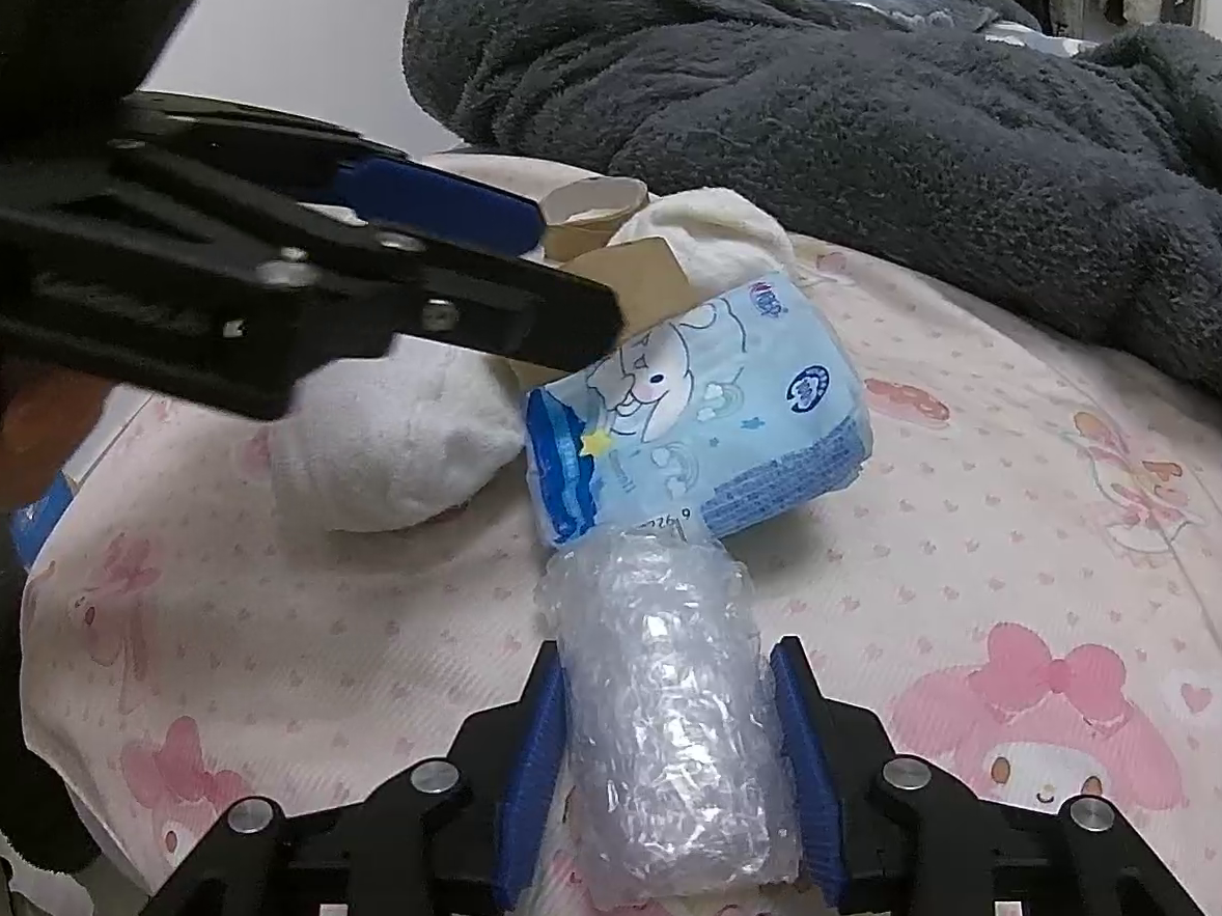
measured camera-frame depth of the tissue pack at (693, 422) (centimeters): 13.2
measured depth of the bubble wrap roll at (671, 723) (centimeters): 9.4
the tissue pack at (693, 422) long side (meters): 0.075
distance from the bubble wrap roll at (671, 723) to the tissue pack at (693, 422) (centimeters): 6.3
